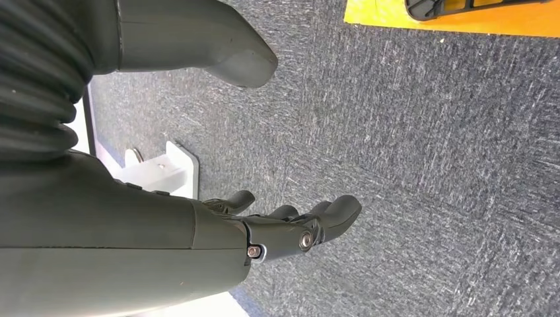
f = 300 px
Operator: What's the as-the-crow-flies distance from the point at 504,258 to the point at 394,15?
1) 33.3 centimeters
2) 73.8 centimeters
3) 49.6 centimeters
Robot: 3
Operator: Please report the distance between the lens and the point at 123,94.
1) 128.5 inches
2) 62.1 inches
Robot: 2
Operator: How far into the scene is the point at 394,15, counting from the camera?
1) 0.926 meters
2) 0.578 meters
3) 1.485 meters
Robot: 2
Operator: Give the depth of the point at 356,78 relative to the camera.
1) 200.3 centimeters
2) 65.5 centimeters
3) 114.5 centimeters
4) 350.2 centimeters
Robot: 2
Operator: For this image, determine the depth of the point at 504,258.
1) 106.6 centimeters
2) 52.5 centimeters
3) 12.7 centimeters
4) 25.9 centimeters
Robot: 2
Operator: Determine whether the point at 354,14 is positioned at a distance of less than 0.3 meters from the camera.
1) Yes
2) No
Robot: 2
